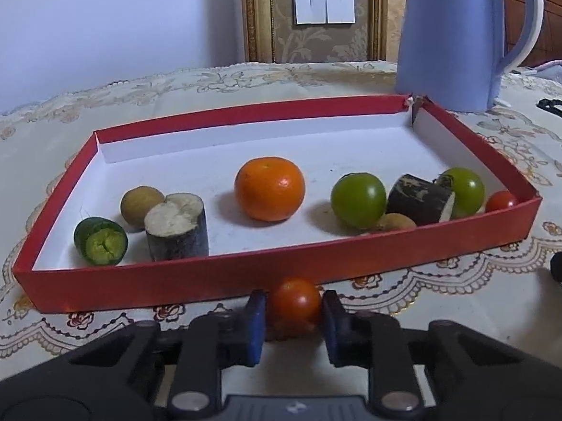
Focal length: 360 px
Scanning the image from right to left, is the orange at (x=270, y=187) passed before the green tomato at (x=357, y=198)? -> no
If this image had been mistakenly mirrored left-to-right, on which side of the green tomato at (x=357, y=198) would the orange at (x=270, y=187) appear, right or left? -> right
